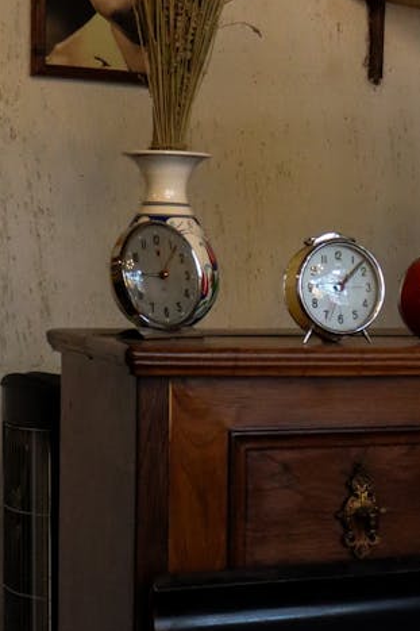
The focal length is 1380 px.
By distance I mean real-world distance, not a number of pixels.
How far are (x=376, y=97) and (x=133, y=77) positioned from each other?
633 millimetres

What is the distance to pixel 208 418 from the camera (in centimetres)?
179

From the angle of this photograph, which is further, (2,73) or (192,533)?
(2,73)

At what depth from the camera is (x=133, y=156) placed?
210cm

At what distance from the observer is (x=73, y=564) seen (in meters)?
2.10

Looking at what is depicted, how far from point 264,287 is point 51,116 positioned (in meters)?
0.60

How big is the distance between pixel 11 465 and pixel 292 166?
38.5 inches

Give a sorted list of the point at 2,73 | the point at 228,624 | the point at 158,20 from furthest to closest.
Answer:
the point at 2,73 → the point at 158,20 → the point at 228,624

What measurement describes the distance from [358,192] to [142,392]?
153 cm

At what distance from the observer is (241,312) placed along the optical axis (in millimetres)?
3042

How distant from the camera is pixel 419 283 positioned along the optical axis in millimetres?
2006

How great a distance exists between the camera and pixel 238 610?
1.79 m

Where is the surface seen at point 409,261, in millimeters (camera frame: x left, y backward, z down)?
(-472, -3250, -128)

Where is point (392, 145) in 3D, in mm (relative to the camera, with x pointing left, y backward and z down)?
(-428, -3234, -400)

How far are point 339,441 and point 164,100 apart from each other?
67cm

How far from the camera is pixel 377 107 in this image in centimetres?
321

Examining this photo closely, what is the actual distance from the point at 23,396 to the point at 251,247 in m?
0.76

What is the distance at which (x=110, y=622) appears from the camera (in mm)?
1896

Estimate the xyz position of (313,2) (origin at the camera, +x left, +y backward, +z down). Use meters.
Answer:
(-0.23, -3.12, -0.71)

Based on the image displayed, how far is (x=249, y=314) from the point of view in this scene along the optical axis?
10.0ft

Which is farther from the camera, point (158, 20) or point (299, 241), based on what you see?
point (299, 241)

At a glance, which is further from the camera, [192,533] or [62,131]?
[62,131]

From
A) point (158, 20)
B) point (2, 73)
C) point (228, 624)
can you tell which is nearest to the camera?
point (228, 624)
